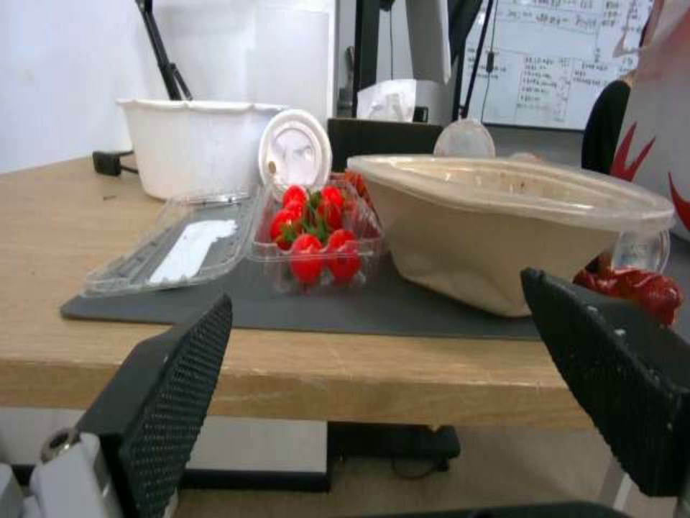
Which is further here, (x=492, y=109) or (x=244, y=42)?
(x=492, y=109)

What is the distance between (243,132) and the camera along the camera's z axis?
1.373 ft

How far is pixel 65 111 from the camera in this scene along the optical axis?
2.457ft

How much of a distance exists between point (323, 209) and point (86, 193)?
0.362 meters

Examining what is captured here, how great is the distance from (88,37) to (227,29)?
0.964 ft

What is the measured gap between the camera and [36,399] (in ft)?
0.580

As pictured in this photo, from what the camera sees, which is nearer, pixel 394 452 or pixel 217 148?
pixel 217 148

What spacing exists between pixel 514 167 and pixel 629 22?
2.948 m

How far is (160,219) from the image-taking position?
0.375 meters

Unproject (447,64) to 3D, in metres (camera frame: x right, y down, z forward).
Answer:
(0.351, -0.533, 1.226)

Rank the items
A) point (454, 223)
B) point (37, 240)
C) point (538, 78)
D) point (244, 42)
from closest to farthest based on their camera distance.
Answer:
1. point (454, 223)
2. point (37, 240)
3. point (244, 42)
4. point (538, 78)

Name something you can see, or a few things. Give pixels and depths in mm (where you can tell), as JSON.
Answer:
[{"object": "beige bowl", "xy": [496, 223], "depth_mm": 186}, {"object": "tomato punnet", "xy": [313, 234]}]

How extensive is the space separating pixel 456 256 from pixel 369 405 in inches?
3.61

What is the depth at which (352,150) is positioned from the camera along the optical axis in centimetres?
68.3

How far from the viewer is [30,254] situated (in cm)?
28.6

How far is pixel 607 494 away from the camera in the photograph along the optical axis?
985mm

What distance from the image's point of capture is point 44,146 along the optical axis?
767 millimetres

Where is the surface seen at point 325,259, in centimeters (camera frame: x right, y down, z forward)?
(-1.5, -0.3, 23.8)
